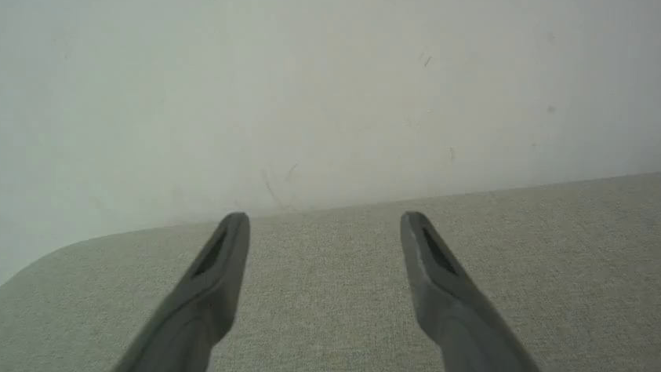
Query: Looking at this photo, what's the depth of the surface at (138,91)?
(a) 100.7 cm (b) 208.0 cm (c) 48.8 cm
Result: c
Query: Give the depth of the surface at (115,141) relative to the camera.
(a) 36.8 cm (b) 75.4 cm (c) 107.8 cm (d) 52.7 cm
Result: d
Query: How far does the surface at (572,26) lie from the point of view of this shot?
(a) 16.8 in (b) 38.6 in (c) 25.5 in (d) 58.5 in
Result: a
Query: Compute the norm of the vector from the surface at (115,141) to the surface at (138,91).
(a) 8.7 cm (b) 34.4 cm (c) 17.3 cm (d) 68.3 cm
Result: a
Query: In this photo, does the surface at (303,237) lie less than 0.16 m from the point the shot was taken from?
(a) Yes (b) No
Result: b
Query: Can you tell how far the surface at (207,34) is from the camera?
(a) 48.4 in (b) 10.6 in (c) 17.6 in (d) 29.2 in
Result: c
